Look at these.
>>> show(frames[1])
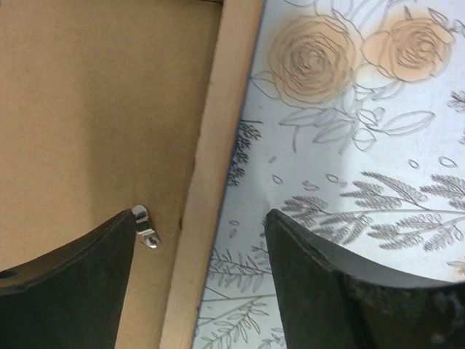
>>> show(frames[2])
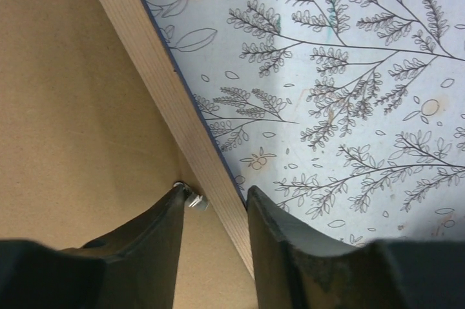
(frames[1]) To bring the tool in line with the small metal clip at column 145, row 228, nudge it left.
